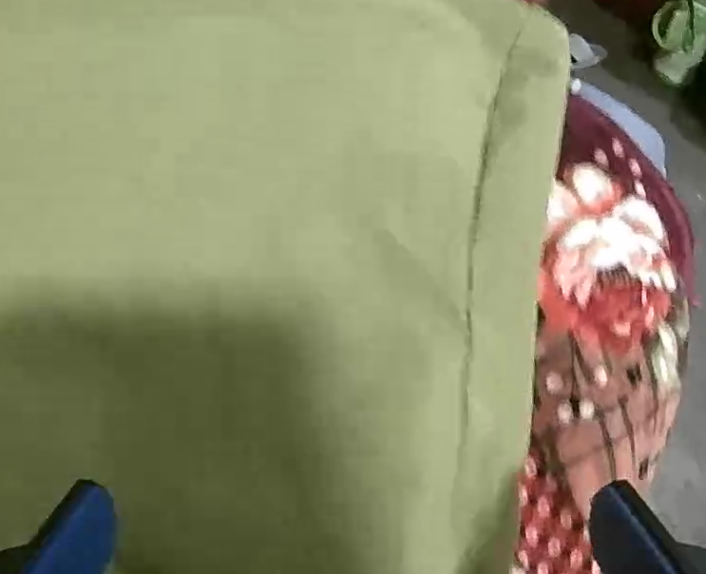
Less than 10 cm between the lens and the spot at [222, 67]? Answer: No
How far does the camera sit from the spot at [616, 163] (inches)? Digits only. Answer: 13.6
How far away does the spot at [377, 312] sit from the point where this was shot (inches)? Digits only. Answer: 5.4
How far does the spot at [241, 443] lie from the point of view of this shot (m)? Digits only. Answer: 0.118
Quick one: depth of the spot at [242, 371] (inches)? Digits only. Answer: 4.9
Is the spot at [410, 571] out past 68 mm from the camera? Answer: Yes
